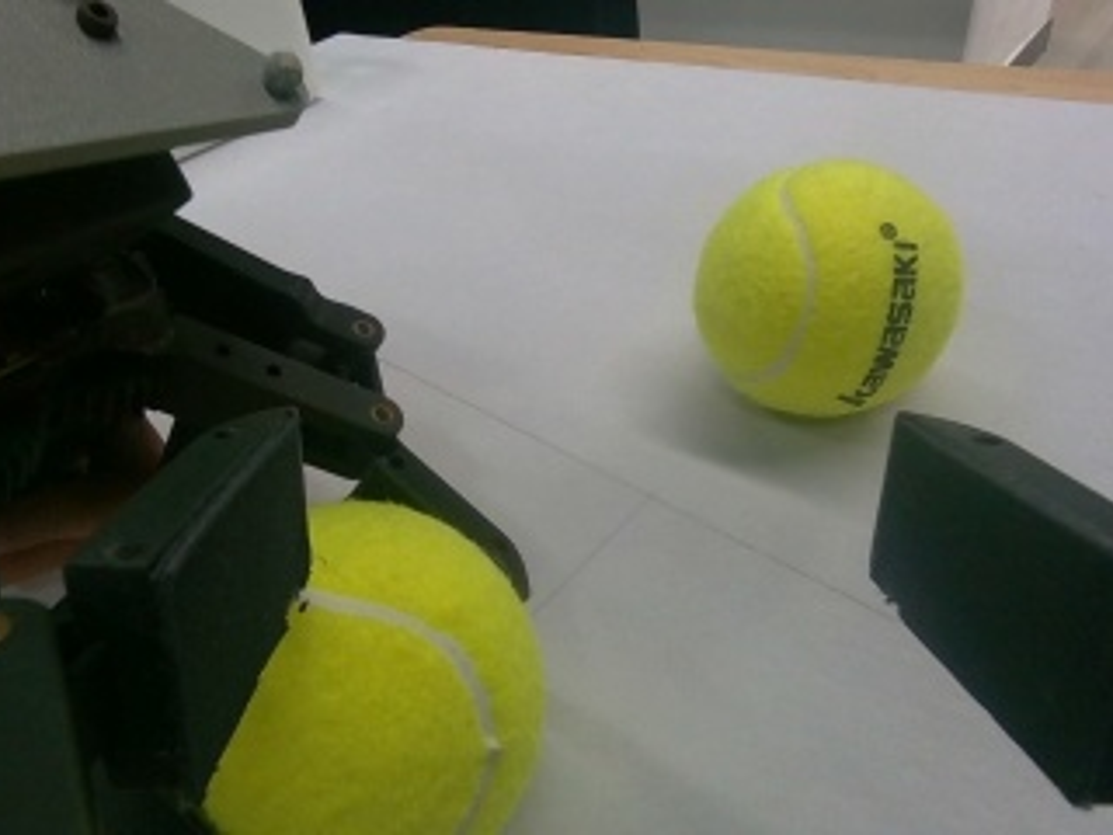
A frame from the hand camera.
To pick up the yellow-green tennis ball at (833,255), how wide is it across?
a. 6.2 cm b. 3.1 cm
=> a. 6.2 cm
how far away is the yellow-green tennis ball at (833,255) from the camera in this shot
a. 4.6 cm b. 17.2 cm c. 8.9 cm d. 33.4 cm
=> b. 17.2 cm
